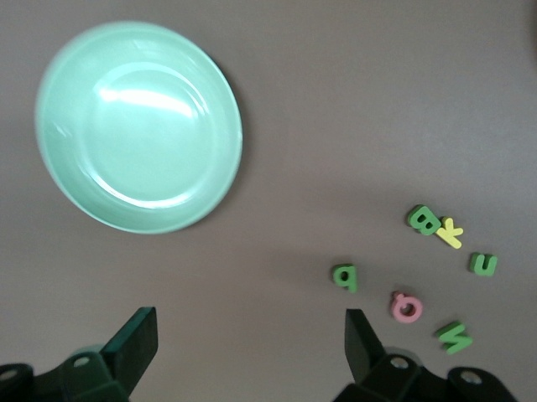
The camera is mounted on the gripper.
Determine the 3D coordinates of the green letter in the camera frame, defined as x forward, y left, z up, and express them in inches.
(14.6, -3.3, -3.3)
